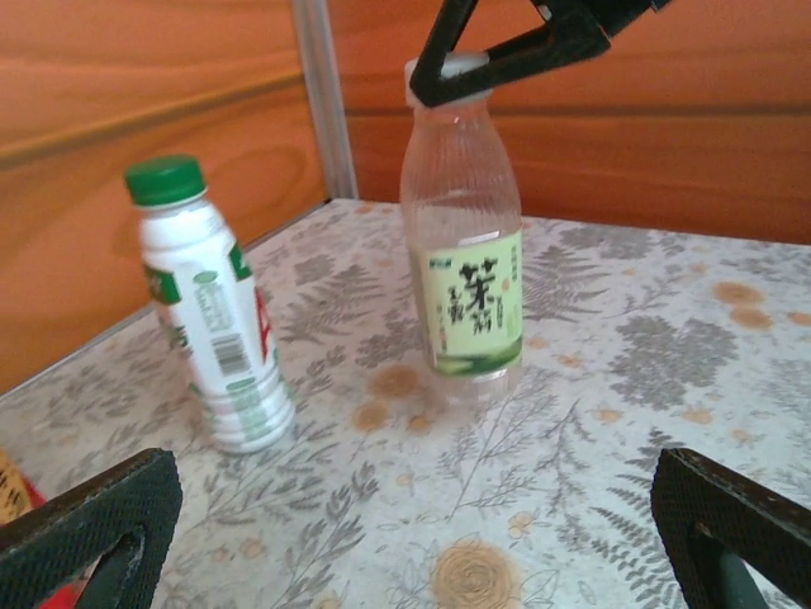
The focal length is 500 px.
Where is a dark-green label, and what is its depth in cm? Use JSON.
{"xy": [161, 282], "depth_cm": 28.0}
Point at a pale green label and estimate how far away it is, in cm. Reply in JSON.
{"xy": [472, 284], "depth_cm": 26.2}
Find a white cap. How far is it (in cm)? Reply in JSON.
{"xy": [458, 62], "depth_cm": 22.1}
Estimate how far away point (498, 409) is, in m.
0.363
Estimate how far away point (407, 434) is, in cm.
35.1
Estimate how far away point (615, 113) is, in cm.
58.2
